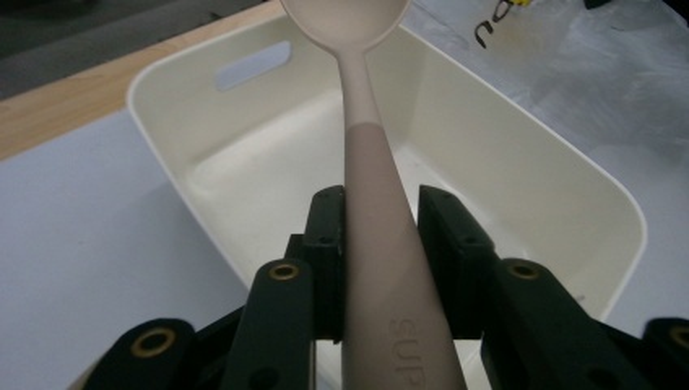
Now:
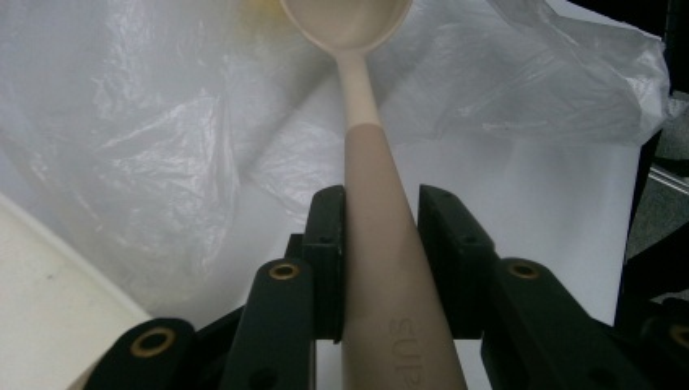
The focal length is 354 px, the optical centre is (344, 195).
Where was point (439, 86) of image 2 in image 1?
[637, 121]
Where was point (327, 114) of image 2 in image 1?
[561, 121]
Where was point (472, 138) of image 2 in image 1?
[663, 158]
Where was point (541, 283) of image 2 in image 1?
on the gripper
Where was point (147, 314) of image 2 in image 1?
[471, 196]
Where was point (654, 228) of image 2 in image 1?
out of view
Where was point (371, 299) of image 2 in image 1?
on the gripper
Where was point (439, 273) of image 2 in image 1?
on the gripper
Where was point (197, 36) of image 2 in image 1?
[474, 58]
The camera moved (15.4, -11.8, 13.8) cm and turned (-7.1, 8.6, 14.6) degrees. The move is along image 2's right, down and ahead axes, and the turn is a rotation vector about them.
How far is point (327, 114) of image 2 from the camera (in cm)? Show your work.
Match in image 1: (561, 121)
Lens distortion: small
With the camera's turn undone = (561, 121) rotated by (7.1, -8.6, -14.6) degrees = (472, 36)
Shift in x = 472 − 327 = 145 px
Pixels from centre = 472 − 344 = 128 px
Depth = (focal length × move right − pixels from centre × move ahead) / shift = (354 × 15.4 − 128 × 13.8) / 145 = (5451.6 − 1766.4) / 145 = 3685.2 / 145 = 25.4 cm
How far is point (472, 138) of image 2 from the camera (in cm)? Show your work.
Match in image 1: (663, 158)
Lens distortion: small
With the camera's turn undone = (663, 158) rotated by (7.1, -8.6, -14.6) degrees = (564, 52)
Shift in x = 564 − 472 = 92 px
Pixels from centre = 564 − 344 = 220 px
Depth = (focal length × move right − pixels from centre × move ahead) / shift = (354 × 15.4 − 220 × 13.8) / 92 = (5451.6 − 3036) / 92 = 2415.6 / 92 = 26.3 cm
